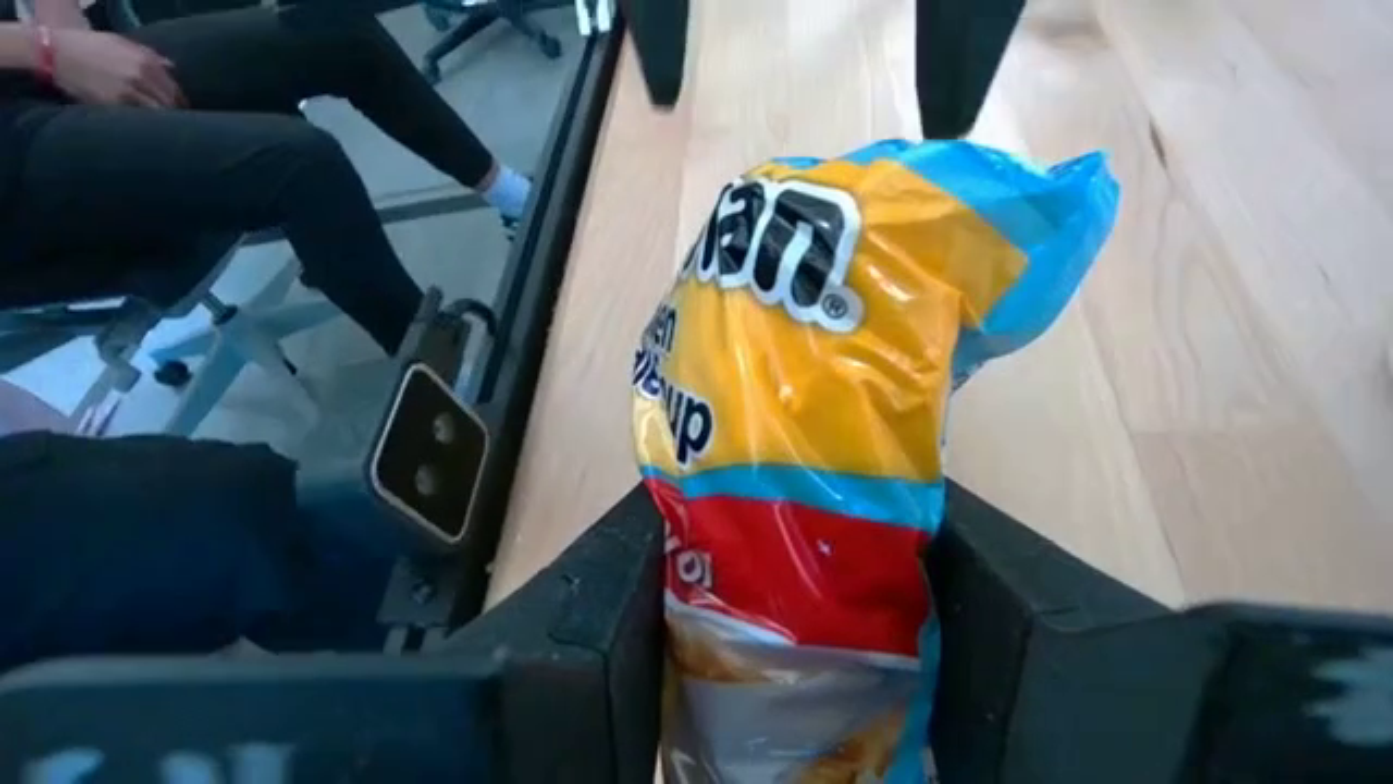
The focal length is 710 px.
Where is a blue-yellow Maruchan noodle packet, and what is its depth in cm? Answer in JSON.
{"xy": [886, 262], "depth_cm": 8.0}
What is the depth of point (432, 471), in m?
0.206
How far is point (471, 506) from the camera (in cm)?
22.1
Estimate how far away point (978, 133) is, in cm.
28.9
